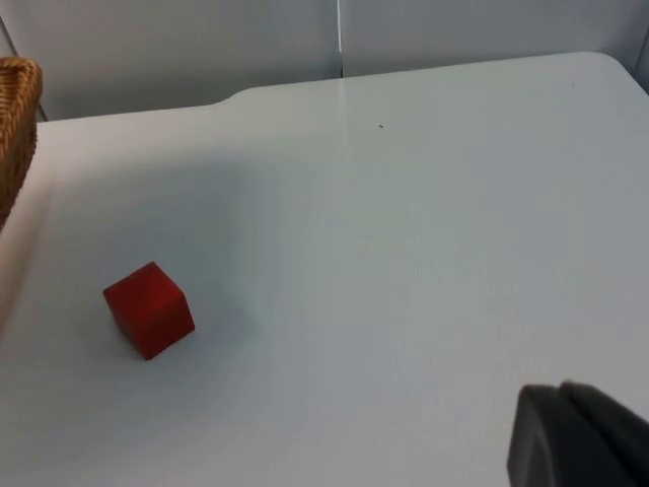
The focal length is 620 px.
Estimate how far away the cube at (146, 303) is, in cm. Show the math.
Actual size ≈ 6.7 cm
Endpoints: (128, 276), (173, 342)
Apparent size = √((173 − 128)² + (342 − 276)²) = 80 px
Distance from the camera = focal length × actual size / apparent size = 620 × 6.7 / 80 = 51.9 cm
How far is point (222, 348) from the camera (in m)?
0.527
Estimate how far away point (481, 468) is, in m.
0.441
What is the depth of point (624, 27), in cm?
81.2
